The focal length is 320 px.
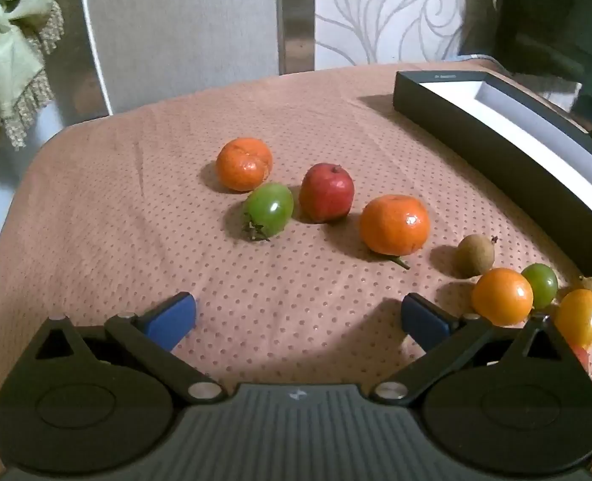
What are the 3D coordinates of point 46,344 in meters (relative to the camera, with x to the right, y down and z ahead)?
(-0.070, 0.031, 0.065)

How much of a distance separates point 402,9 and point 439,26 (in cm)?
11.9

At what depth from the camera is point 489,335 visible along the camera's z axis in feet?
0.265

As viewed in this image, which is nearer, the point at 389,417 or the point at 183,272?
the point at 389,417

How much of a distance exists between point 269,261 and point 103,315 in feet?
0.331

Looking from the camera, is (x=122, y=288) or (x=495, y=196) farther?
(x=495, y=196)

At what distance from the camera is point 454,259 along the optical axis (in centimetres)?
17.3

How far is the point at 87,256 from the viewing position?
0.177m

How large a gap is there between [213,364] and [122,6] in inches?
17.80

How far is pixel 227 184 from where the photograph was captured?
0.208 meters

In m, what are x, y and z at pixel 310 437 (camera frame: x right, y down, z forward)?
(0.002, 0.034, 0.046)

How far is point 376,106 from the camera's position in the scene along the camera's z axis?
12.52 inches

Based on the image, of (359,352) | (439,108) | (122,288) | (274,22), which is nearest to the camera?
(359,352)

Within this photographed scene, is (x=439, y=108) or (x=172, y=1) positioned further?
(x=172, y=1)

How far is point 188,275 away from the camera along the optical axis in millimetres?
169

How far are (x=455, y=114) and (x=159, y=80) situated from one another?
401 millimetres

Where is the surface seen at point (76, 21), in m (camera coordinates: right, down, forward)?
(-0.301, -0.291, 0.271)

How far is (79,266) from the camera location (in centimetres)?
17.1

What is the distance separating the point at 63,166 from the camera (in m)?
0.257

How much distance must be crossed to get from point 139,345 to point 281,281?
9.5 centimetres

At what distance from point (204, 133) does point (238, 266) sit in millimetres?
166

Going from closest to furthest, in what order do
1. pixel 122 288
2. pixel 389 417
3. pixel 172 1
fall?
pixel 389 417 < pixel 122 288 < pixel 172 1

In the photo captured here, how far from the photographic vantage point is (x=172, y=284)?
165mm
